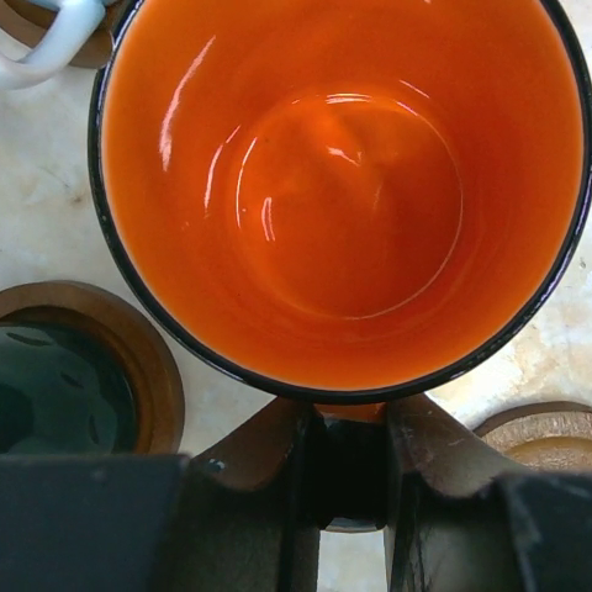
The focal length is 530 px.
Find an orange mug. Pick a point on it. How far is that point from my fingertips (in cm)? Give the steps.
Where the fingertips would meet: at (353, 365), depth ≈ 14.9 cm
Orange mug: at (342, 142), depth ≈ 13.9 cm
Ahead = object depth − fingertip depth = 13.9 − 14.9 = -1.0 cm
Right of the fingertips ≈ -0.3 cm
Down from the fingertips ≈ -5.9 cm
Total distance = √(ahead² + right² + down²) = √((-1.0)² + (-0.3)² + (-5.9)²) = 6.0 cm
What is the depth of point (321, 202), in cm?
14.1
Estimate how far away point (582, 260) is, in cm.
21.3
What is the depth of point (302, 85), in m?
0.13
